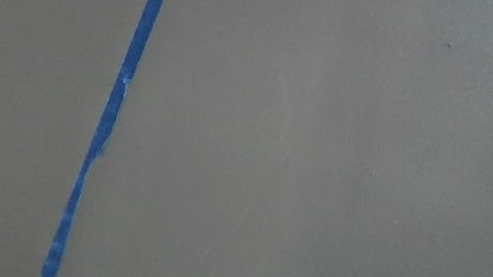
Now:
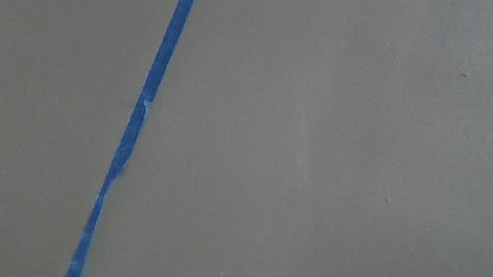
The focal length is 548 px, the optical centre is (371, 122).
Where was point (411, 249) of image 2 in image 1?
[397, 222]
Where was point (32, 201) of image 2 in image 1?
[12, 183]
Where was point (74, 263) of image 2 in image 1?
[55, 244]
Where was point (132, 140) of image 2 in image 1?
[111, 118]
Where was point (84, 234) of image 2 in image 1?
[65, 215]
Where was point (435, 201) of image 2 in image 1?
[420, 174]
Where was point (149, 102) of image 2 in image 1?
[129, 79]
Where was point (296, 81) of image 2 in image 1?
[278, 54]
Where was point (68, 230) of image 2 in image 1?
[48, 210]
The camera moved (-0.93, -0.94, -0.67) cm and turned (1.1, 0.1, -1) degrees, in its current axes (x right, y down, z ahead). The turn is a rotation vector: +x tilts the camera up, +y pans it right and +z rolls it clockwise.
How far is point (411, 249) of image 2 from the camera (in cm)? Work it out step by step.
Match in image 1: (397, 222)
Lens distortion: small
Corrected for the turn = (397, 222) rotated by (-1.1, -0.1, 1) degrees = (394, 233)
Shift in x = 394 - 411 = -17 px
Pixels from centre = 394 - 371 = 23 px
Depth = (focal length * move right - pixels from centre * move ahead) / shift = (548 * (-0.93) - 23 * (-0.67)) / (-17) = (-509.64 - (-15.41)) / (-17) = -494.23 / (-17) = 29.1 cm
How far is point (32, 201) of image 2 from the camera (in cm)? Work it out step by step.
Match in image 1: (12, 183)
Lens distortion: small
Corrected for the turn = (12, 183) rotated by (-1.1, -0.1, 1) degrees = (9, 187)
Shift in x = 9 - 32 = -23 px
Pixels from centre = 9 - 371 = -362 px
Depth = (focal length * move right - pixels from centre * move ahead) / shift = (548 * (-0.93) - (-362) * (-0.67)) / (-23) = (-509.64 - 242.54) / (-23) = -752.18 / (-23) = 32.7 cm
